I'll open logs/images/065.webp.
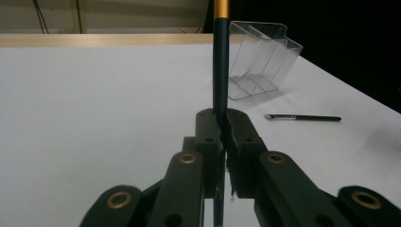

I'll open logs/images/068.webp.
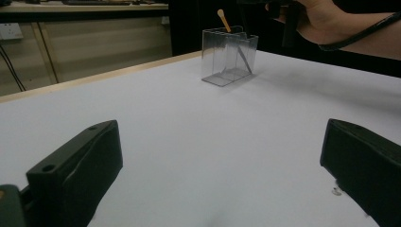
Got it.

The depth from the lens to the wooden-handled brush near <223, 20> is 17.4 in.
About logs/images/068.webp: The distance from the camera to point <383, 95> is 16.1 in.
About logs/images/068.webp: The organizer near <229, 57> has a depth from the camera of 15.4 in.
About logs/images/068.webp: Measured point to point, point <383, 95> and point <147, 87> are 18.5 in apart.
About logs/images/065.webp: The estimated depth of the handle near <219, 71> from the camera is 3.5 in.
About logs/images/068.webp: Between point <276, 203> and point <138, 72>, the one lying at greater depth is point <138, 72>.
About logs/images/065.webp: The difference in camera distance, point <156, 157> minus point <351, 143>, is -4.2 in.
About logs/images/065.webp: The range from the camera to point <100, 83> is 10.7 in.
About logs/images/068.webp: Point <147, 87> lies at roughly 15.4 in from the camera.
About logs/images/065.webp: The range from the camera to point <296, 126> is 12.3 in.
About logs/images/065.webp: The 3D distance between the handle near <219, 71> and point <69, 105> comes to 8.3 in.
